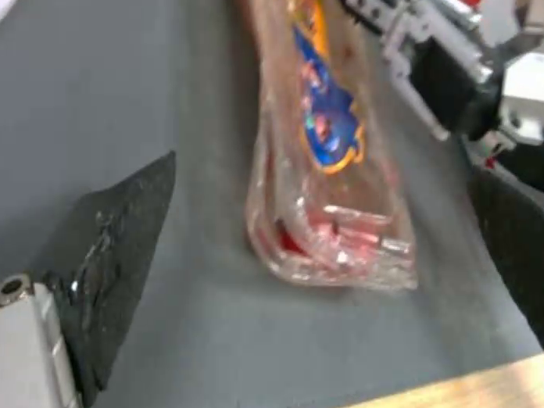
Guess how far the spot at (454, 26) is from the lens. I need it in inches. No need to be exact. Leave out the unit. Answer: 8
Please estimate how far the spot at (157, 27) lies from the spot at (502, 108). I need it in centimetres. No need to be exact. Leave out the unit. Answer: 19
